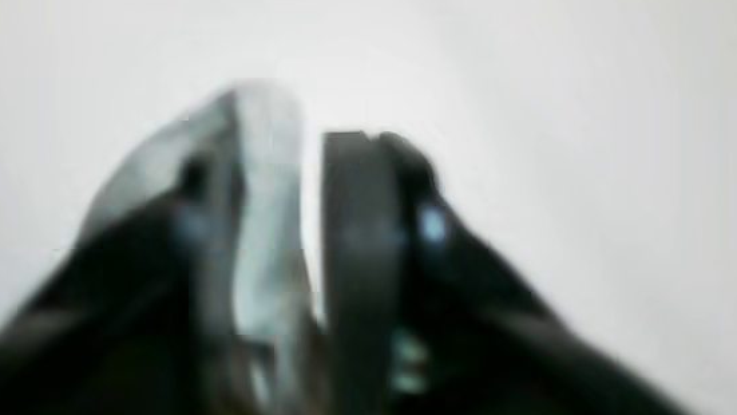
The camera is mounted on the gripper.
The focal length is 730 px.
What's the straight distance from the point at (520, 11) over to the point at (534, 141)? (Unit: m)
Answer: 0.051 m
Does the gap between the lens and the point at (520, 11) exceed 0.5 m? True or false?
Answer: false
From the camera, how far is the point at (495, 230)? (Unit: m)
Answer: 0.251 m
